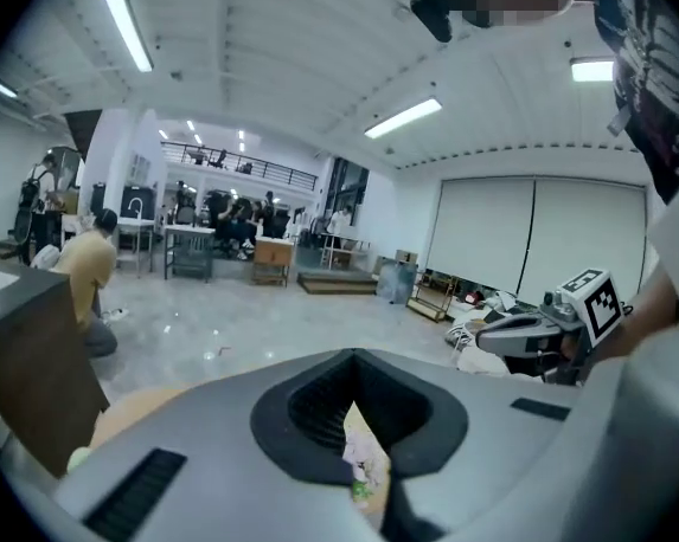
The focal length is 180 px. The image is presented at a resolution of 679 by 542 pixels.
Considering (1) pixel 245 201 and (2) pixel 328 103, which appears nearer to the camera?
(2) pixel 328 103

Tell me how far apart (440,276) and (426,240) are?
29.82 inches

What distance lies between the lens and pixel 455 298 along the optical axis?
266.2 cm

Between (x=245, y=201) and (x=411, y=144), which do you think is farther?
(x=245, y=201)

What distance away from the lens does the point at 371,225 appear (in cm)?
470.2

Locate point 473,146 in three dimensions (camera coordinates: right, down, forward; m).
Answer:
(2.087, -1.970, 2.013)

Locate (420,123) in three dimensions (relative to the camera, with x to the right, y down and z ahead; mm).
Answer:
(1145, -2148, 1981)

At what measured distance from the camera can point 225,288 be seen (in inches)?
96.49

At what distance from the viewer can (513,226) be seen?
6.477 ft

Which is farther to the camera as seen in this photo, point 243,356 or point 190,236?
point 190,236

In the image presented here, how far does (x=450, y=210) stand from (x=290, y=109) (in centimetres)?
331.1

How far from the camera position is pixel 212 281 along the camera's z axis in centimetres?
258.3

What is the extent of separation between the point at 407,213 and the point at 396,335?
2733 mm

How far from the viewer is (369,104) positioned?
6.032 ft

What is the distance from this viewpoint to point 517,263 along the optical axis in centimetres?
194.6

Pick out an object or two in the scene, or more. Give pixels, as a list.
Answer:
- pink flowers (364,468)

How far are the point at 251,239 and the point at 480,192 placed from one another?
4095mm

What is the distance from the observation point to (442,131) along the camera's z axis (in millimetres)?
1983
